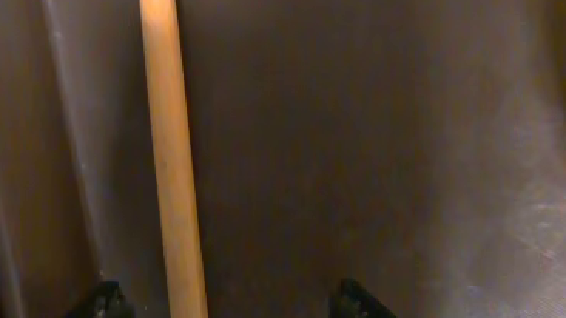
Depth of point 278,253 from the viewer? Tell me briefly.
Point 278,253 sits 105 millimetres from the camera.
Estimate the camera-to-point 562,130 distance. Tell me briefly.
The camera is separated from point 562,130 by 101 millimetres.
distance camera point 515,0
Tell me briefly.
The z-distance from the camera to point 515,0 is 100 millimetres.
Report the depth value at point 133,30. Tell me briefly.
Point 133,30 lies at roughly 103 millimetres from the camera.
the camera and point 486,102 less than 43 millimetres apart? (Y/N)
N
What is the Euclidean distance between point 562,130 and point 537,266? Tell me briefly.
Point 562,130 and point 537,266 are 26 millimetres apart.
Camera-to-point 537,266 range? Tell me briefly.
Measured from the camera, point 537,266 is 103 millimetres away.
